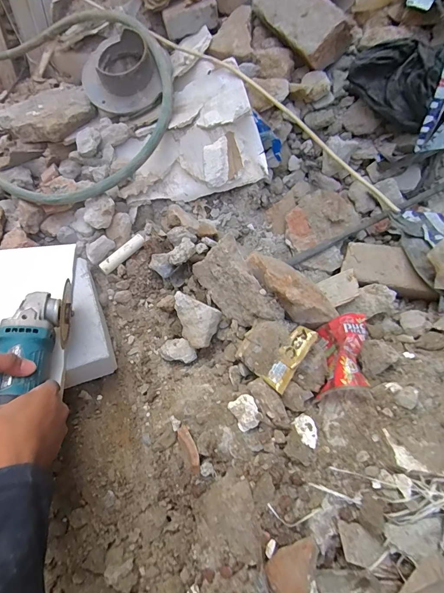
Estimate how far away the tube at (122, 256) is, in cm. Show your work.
Opposite edges: (101, 271), (143, 236)
Real size ≈ 9.6 cm
Apparent size = √((143 - 101)² + (271 - 236)²) = 55 px
Focal length ≈ 340 px
Distance = focal length · real size / apparent size = 340 · 9.6 / 55 = 59.3 cm
